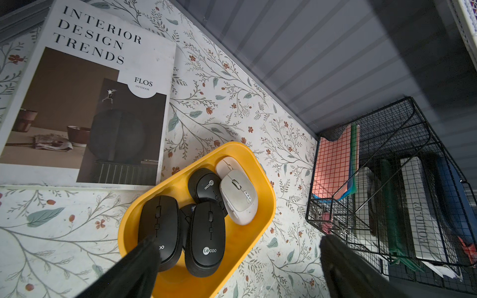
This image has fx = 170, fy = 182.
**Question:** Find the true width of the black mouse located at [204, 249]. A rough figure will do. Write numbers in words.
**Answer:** Six centimetres.

